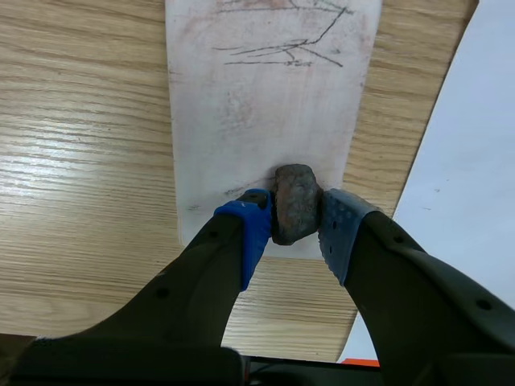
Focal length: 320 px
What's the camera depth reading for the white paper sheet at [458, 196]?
132 millimeters.
